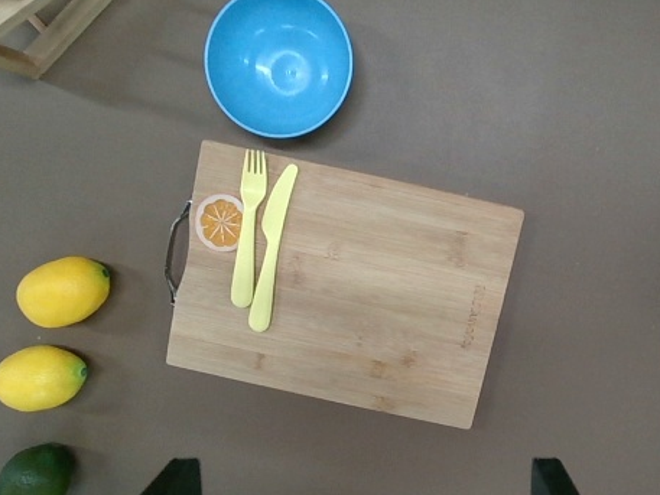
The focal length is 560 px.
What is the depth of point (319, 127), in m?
0.560
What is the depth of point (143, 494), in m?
0.128
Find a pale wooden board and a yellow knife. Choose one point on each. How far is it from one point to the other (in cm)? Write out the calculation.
Pale wooden board: at (370, 296), depth ≈ 57.0 cm
Yellow knife: at (270, 246), depth ≈ 55.9 cm
Difference in the image plane ≈ 11.1 cm
Depth difference = 57.0 − 55.9 = 1.1 cm
Straight-line distance = √(difference in the image plane² + depth difference²) = √(11.1² + 1.1²) = 11.2 cm
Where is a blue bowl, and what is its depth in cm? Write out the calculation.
Position in the image: (279, 62)
Edge pixels: (204, 62), (353, 62)
Apparent span = 353 − 204 = 149 px
True span ≈ 13.4 cm
Distance from the camera = focal length × true span / apparent span = 560 × 13.4 / 149 = 50.4 cm
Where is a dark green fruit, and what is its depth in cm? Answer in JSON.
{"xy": [33, 482], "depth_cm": 56.0}
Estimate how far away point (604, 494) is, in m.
0.611
